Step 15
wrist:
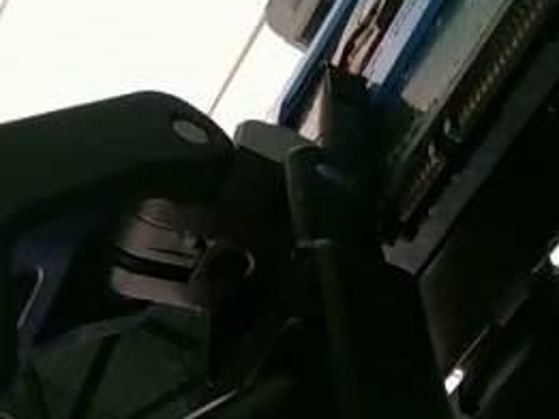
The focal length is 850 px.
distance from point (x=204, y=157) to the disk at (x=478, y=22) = 4.4 centimeters
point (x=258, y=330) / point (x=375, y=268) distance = 2.1 centimeters
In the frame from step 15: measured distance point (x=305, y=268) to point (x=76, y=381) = 148.2 centimeters
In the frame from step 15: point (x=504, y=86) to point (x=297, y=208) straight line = 3.1 centimeters
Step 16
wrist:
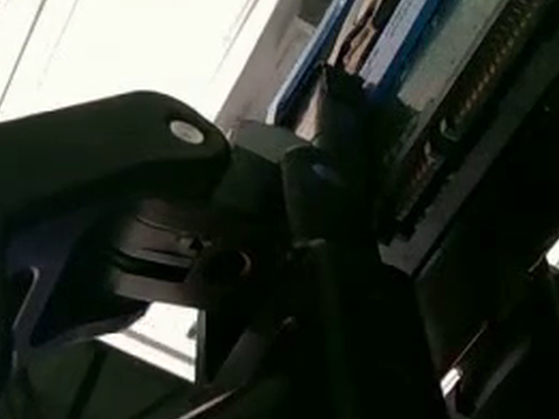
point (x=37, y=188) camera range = 9.1 centimeters
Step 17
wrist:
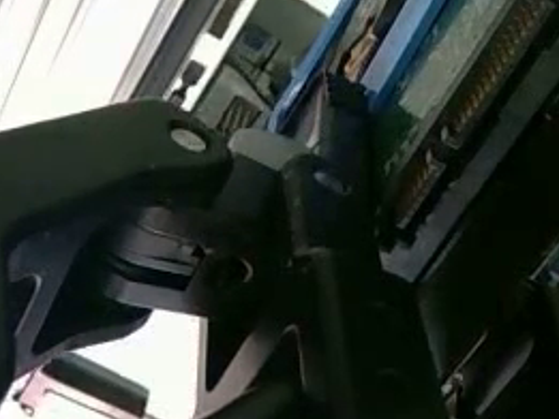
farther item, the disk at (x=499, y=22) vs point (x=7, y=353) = the disk at (x=499, y=22)
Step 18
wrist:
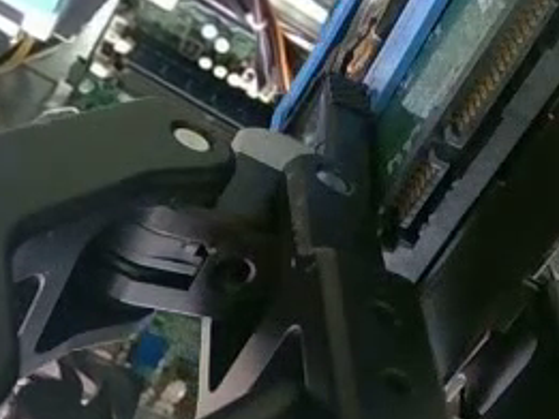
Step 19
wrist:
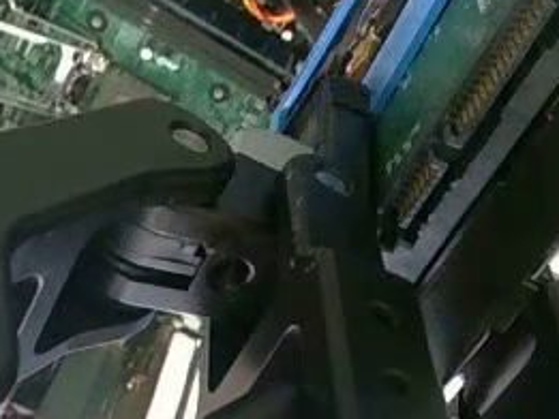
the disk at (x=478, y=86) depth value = 11.3 centimeters
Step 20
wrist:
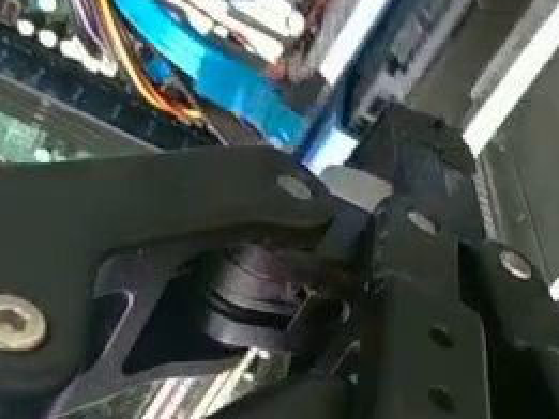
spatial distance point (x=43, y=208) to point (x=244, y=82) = 8.5 centimeters
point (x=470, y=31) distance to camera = 19.5 centimeters
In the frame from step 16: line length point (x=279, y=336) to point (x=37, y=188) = 3.0 centimeters
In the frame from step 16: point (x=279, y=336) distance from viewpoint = 9.5 centimeters
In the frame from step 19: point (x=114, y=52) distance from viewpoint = 47.5 centimeters
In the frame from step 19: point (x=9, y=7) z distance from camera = 46.0 centimeters
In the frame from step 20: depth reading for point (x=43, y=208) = 8.8 centimeters
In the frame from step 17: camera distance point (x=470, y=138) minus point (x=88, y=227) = 2.0 centimeters
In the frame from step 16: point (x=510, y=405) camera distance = 11.5 centimeters
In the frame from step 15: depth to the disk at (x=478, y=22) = 11.9 centimeters
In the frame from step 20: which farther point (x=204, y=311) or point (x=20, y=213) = point (x=204, y=311)
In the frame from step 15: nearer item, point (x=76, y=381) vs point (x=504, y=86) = point (x=504, y=86)
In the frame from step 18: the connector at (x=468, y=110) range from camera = 11.4 centimeters
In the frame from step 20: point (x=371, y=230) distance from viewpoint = 12.0 centimeters
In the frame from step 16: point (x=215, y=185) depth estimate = 11.1 centimeters
